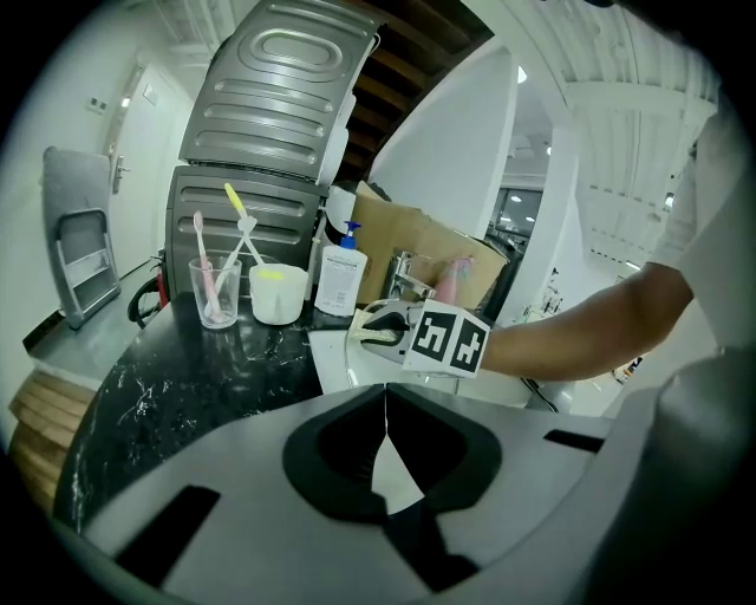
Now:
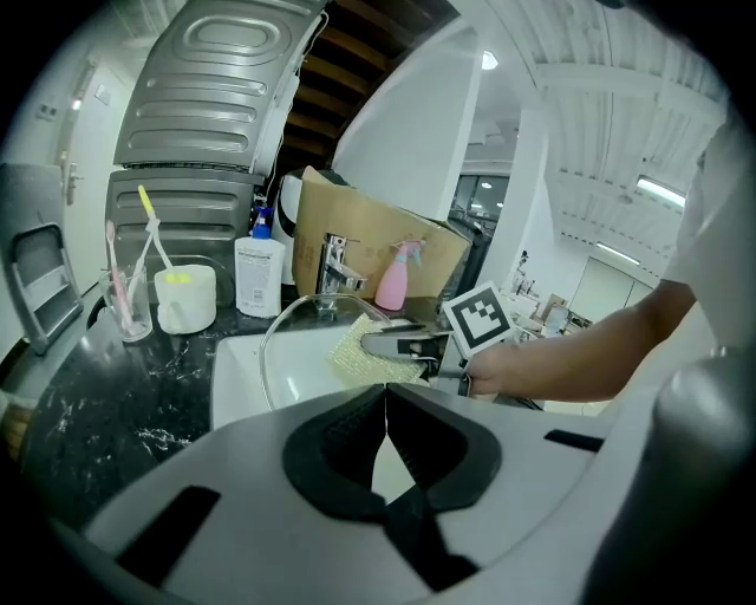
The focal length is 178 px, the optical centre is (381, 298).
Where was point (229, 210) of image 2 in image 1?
[297, 217]
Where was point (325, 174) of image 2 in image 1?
[373, 188]
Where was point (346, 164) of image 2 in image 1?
[384, 177]
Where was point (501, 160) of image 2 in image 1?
[531, 173]
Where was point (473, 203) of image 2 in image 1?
[502, 217]
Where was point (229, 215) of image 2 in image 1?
[296, 221]
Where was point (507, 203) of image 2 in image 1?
[539, 219]
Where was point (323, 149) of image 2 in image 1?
[362, 161]
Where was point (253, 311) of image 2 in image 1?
[333, 310]
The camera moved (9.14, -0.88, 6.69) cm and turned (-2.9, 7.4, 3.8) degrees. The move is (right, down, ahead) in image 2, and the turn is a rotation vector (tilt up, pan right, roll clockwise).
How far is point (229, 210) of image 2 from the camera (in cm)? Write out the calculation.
In image 1: (297, 217)
Lens distortion: too large to triangulate
Depth ≈ 41.2 cm
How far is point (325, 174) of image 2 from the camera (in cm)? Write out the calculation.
In image 1: (373, 188)
Lens distortion: too large to triangulate
Depth ≈ 105.1 cm
